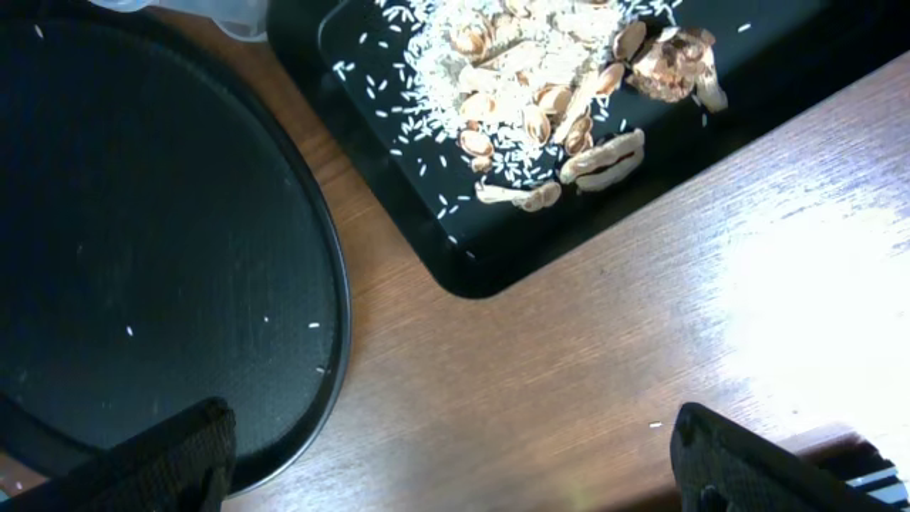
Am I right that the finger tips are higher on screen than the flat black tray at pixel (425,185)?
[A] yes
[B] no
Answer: [B] no
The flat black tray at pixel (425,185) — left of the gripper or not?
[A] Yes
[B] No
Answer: [A] Yes
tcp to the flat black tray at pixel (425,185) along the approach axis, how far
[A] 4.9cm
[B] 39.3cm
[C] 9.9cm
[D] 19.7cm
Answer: [D] 19.7cm
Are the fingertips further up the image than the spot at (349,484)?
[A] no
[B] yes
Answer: [B] yes
